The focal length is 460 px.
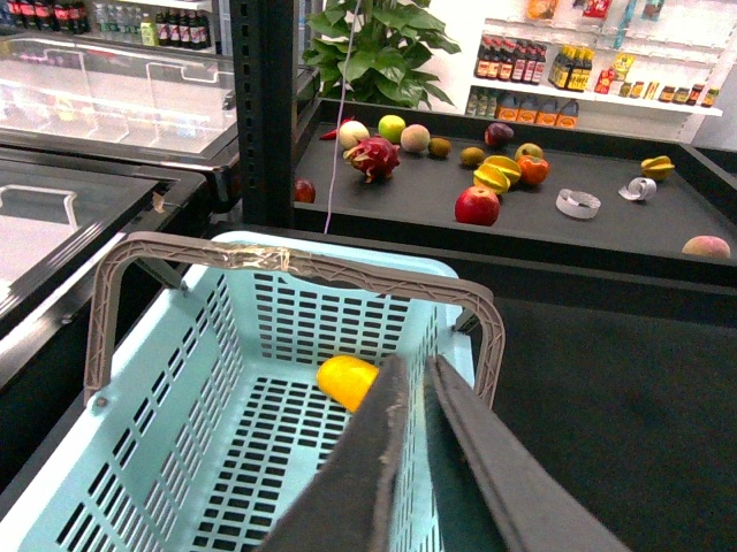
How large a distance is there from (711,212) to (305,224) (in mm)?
1110

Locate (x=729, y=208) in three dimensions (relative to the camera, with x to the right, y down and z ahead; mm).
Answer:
(961, -195, 1210)

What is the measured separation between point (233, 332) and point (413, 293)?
1.096ft

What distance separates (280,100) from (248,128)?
0.07 m

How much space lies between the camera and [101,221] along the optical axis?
0.61 metres

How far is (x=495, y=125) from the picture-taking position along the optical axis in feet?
4.63

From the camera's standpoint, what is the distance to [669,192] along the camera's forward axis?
1314 millimetres

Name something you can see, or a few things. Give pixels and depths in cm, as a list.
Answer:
- yellow-orange mango (347, 380): 55.7 cm
- basket (174, 426): 42.9 cm

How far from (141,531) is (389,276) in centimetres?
30.6

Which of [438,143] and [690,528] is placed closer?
[690,528]

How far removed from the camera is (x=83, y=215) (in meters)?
0.69

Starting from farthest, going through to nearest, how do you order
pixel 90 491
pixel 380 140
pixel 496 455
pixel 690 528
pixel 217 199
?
pixel 380 140, pixel 217 199, pixel 690 528, pixel 90 491, pixel 496 455

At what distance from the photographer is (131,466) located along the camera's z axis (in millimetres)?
363

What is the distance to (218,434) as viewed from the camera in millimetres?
526

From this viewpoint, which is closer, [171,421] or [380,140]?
[171,421]

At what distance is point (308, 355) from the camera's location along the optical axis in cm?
61.2

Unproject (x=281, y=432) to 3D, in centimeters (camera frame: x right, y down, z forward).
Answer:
(-10.3, 18.0, 54.7)

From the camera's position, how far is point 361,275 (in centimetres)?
30.1
